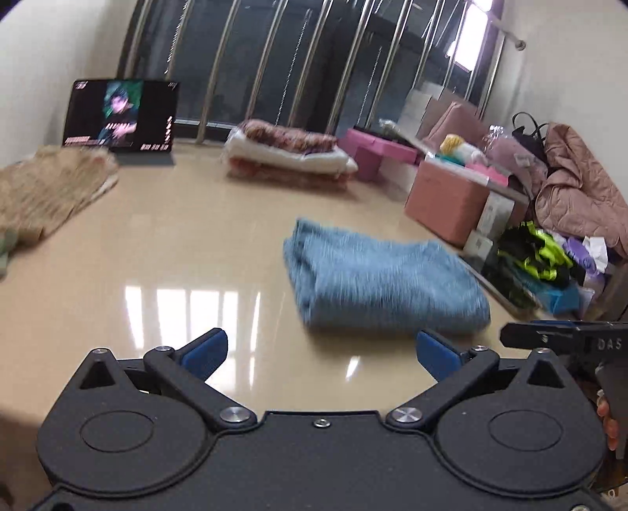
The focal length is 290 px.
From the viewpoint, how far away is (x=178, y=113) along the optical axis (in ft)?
2.398

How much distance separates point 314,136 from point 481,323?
1.628 ft

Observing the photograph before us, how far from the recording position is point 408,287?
0.245 meters

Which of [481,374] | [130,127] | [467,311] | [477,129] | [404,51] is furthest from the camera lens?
[404,51]

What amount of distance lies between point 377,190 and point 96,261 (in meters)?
0.705

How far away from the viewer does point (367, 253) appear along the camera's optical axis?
0.290 metres

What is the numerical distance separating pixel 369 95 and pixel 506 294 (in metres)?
0.811

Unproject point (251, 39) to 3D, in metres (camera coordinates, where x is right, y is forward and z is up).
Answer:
(-0.207, 0.662, 0.637)

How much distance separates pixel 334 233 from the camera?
316 millimetres

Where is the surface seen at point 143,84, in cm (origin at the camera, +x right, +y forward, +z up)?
(-42.7, 51.0, 41.5)

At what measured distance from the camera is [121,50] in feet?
1.850

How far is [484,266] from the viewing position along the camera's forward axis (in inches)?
17.55

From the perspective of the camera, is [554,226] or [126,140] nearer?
[126,140]

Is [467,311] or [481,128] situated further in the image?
[481,128]

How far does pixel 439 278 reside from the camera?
0.293 m

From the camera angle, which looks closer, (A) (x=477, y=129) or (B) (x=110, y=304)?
(B) (x=110, y=304)

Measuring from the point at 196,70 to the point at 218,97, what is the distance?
0.379 ft

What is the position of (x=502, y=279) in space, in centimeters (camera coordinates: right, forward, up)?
(29.6, 41.6, -3.4)

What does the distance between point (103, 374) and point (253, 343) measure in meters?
0.133

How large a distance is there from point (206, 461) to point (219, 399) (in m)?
0.020

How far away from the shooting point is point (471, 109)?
75.2 cm

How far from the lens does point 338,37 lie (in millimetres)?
752

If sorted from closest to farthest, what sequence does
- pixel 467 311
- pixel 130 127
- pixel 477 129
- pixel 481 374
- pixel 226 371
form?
pixel 481 374, pixel 226 371, pixel 467 311, pixel 130 127, pixel 477 129
